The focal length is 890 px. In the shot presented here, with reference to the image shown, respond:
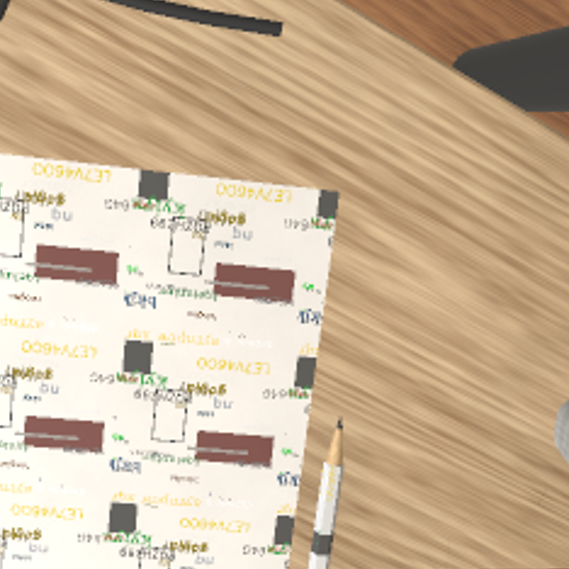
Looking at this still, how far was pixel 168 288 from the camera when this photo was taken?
0.432 meters

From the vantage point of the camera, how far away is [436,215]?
1.446 feet

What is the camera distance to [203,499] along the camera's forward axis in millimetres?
454

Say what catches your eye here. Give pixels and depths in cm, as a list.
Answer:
- pencil (327,504): 45.1 cm

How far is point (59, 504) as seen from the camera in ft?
1.462
